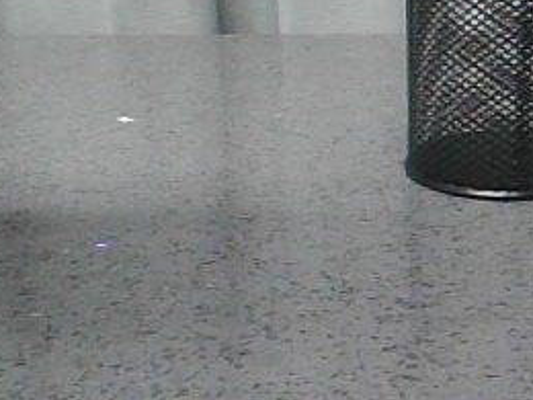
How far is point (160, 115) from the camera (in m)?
0.687
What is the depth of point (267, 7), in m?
0.702
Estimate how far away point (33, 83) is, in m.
0.725
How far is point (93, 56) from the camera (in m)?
0.714
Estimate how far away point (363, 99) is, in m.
0.691
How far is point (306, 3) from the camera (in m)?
0.663
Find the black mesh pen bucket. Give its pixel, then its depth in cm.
(517, 113), 37.1 cm
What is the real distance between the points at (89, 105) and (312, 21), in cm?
18.4
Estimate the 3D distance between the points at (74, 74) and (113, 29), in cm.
6.0
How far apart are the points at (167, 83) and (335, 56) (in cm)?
11.5
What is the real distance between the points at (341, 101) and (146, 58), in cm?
13.3
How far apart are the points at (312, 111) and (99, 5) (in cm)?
16.8
